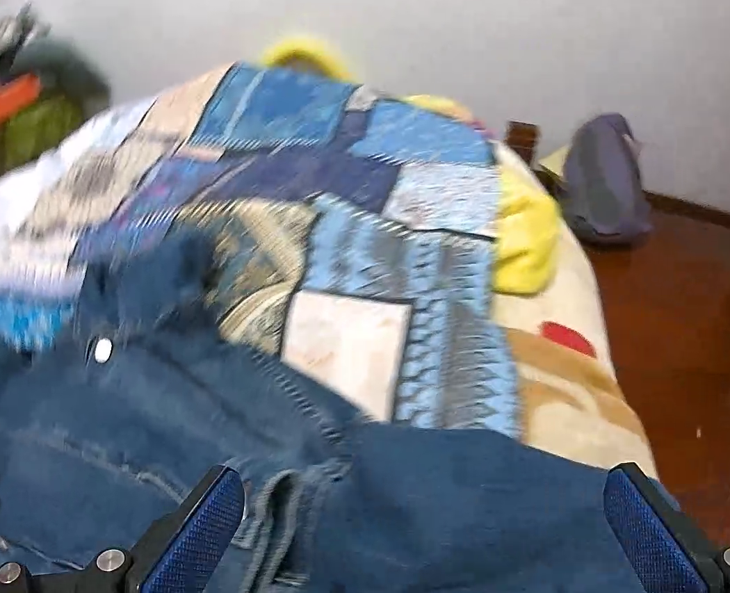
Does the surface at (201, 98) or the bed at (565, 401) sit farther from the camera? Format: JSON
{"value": "surface at (201, 98)"}
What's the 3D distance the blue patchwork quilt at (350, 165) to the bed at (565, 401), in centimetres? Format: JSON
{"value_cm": 38.0}
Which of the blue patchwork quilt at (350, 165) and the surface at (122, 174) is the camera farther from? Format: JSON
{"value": "surface at (122, 174)"}
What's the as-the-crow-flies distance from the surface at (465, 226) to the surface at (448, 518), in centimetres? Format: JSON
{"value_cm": 31.8}
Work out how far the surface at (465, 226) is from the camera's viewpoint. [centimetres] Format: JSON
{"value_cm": 43.5}
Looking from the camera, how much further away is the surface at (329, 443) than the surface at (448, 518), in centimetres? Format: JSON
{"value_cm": 8.0}
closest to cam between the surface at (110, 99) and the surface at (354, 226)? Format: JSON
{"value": "surface at (354, 226)"}
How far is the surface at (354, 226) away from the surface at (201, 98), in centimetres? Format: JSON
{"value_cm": 51.0}
